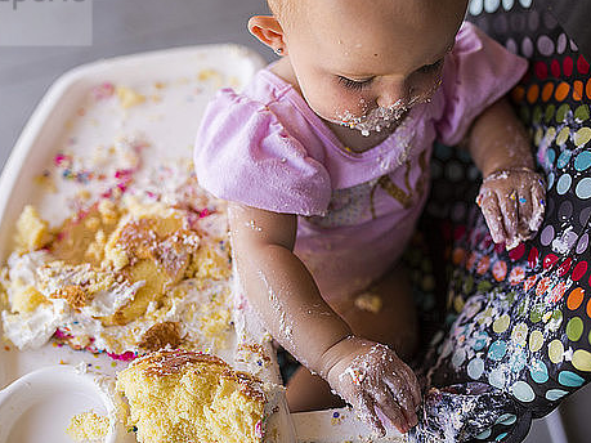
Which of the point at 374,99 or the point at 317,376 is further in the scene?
the point at 317,376

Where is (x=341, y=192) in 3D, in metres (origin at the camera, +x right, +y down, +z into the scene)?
(0.04, -0.03, 0.71)

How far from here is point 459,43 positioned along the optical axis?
0.70m

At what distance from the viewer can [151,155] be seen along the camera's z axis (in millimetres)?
816

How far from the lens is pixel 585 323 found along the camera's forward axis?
479 mm

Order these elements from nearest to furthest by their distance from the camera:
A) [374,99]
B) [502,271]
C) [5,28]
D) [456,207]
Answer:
[374,99] < [502,271] < [456,207] < [5,28]

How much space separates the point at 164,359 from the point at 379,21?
296mm

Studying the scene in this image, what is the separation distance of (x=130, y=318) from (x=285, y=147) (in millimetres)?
206

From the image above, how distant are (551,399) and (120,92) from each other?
0.58 metres

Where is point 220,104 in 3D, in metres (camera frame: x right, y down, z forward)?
(-0.07, -0.11, 0.66)

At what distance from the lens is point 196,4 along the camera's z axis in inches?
58.8

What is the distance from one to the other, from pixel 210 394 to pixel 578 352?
0.84ft

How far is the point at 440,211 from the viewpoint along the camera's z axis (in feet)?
2.73

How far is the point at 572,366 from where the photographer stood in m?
0.49

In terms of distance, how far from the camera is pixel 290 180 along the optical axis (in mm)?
620

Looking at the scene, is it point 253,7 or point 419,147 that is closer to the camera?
point 419,147

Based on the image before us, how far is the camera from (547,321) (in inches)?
20.8

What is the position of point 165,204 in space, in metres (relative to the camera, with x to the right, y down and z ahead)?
(-0.13, -0.02, 0.75)

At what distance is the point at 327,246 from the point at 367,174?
10 centimetres

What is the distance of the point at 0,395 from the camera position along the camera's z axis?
606 millimetres

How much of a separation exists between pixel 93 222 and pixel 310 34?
34 centimetres

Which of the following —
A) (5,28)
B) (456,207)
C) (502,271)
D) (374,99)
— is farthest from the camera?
(5,28)

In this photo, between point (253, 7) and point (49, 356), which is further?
point (253, 7)
